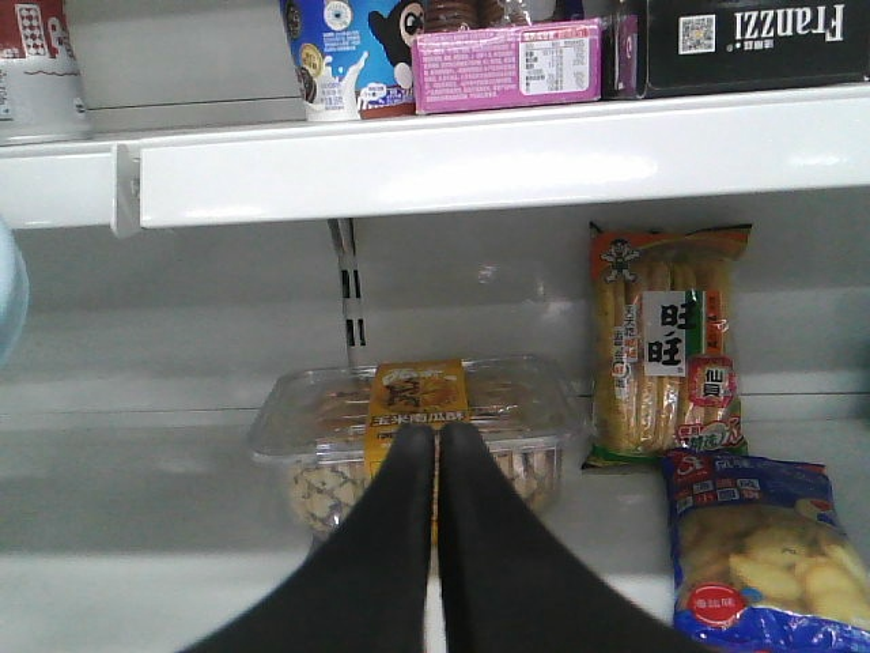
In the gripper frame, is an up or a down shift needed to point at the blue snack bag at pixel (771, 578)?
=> down
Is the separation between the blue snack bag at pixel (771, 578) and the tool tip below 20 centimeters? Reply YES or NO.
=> NO
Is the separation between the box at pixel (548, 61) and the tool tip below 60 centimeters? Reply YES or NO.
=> YES
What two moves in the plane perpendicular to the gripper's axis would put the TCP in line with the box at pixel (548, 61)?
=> right: 5.5 centimeters, up: 6.3 centimeters
